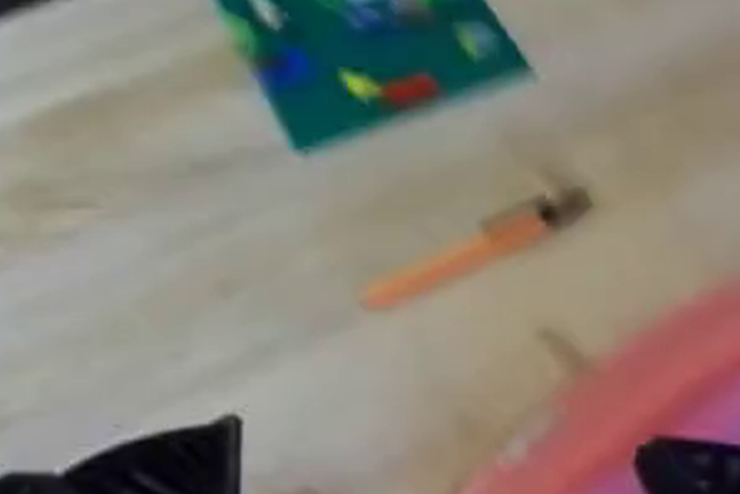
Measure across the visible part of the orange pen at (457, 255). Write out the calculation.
Actual size ≈ 14.1 cm
Endpoints: (363, 297), (586, 199)
Apparent size = √((586 - 363)² + (297 - 199)²) = 244 px
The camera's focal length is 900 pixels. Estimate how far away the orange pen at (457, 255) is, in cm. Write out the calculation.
Depth = focal length × actual size / apparent size = 900 × 14.1 / 244 = 52.0 cm
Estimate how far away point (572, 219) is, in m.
0.51
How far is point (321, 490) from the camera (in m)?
0.46
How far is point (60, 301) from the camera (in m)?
0.50
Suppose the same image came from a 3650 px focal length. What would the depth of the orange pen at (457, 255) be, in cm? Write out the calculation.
Depth = focal length × actual size / apparent size = 3650 × 14.1 / 244 = 210.9 cm
